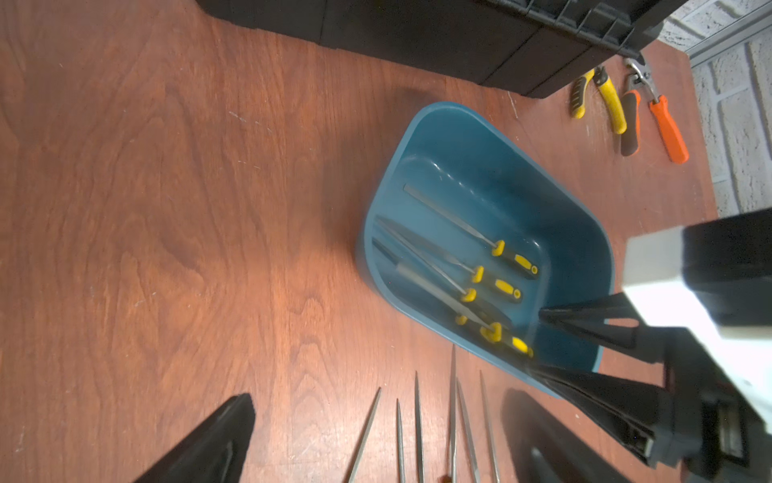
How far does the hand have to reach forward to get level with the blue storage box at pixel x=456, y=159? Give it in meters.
Roughly 0.214 meters.
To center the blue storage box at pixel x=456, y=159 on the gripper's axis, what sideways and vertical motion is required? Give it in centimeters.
Right: 7.5 centimeters; up: 3.8 centimeters.
